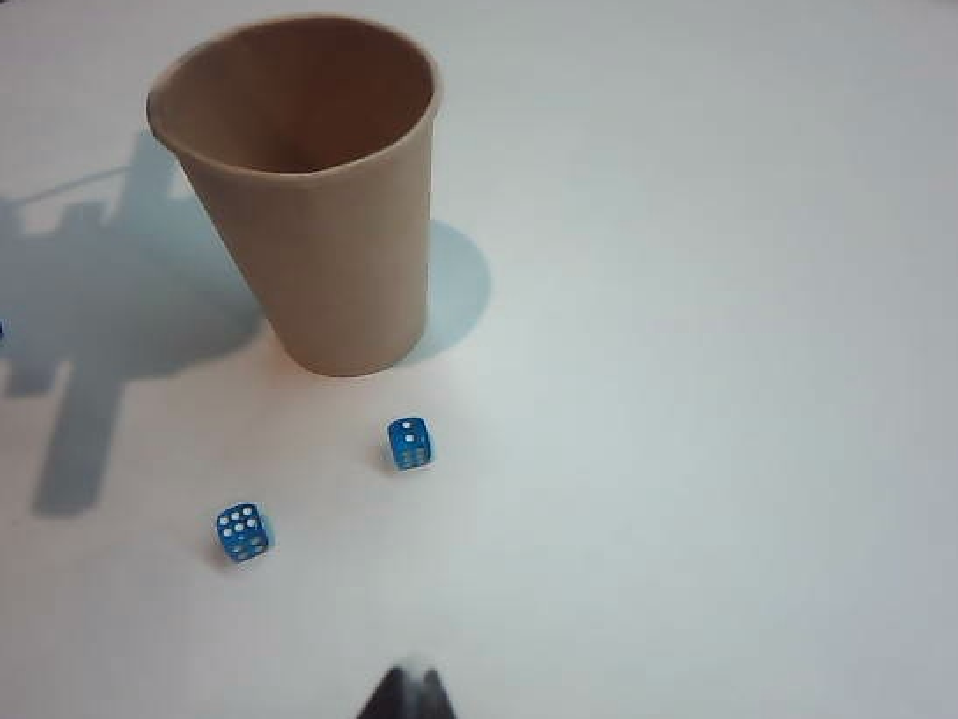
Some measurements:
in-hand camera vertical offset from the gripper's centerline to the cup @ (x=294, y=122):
up by 1.2 cm
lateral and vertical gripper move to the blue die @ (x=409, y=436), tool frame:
left by 1.7 cm, down by 6.5 cm
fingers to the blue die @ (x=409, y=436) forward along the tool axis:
13.1 cm
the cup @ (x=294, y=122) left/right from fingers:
left by 5.6 cm
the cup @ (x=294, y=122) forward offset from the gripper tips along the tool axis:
19.3 cm
